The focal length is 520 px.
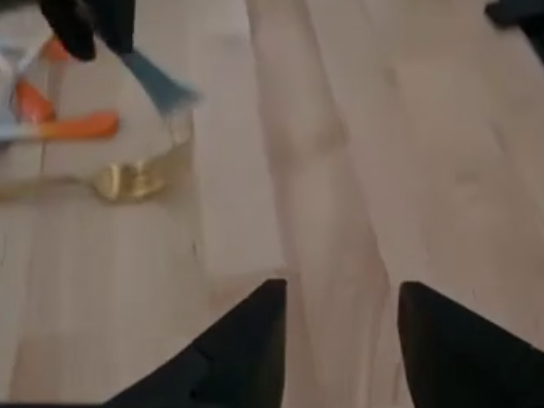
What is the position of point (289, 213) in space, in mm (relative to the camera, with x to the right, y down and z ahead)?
(10, 5, 292)

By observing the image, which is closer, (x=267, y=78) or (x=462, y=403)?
(x=462, y=403)

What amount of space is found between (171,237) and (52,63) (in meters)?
0.17

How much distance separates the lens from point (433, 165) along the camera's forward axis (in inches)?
12.08

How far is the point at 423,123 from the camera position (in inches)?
12.84

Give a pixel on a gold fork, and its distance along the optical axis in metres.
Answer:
(10, 189), 0.308 metres

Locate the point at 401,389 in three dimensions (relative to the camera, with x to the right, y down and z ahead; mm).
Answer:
(60, 86, 236)

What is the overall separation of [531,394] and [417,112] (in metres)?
0.29

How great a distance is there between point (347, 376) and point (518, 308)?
0.10 metres

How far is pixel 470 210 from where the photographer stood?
0.945ft

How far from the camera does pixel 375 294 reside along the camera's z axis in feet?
0.86

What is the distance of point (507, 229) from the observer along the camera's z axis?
280 millimetres

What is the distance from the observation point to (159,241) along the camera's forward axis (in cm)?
28.5

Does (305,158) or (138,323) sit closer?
(138,323)

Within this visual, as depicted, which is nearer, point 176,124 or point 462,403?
point 462,403

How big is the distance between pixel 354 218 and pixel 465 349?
0.713 ft

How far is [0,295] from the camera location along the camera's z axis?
0.27 metres

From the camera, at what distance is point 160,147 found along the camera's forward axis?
322mm
